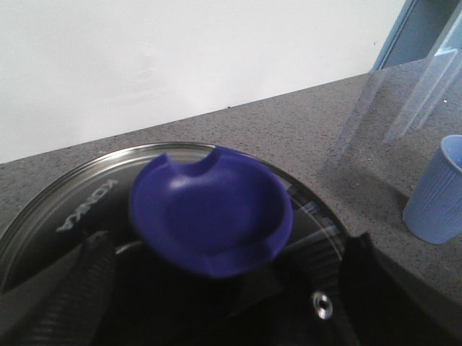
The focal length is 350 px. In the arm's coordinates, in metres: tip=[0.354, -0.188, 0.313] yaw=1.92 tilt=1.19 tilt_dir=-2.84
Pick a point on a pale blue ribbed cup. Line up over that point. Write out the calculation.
Pale blue ribbed cup: pixel (432, 214)
Going straight down, the gripper lands at: (228, 266)
Offset right in the image ≈ 0.241 m
Offset up in the image ≈ 0.176 m
Image right, in the arm's axes = (cos(yaw), sin(yaw)) = (cos(1.92), sin(1.92)) = (-0.342, 0.940)
Image up, in the arm's axes = (-sin(yaw), cos(yaw)) = (-0.940, -0.342)
Move = offset right * image right + offset up * image up = 0.241 * (-0.342, 0.940) + 0.176 * (-0.940, -0.342) = (-0.248, 0.166) m
Target = tip + move = (0.354, -0.188) + (-0.248, 0.166) = (0.106, -0.022) m
Length of the move = sqrt((-0.248)^2 + 0.166^2) = 0.298 m
Lined up already (within 0.02 m)? 0.298 >= 0.02, so no
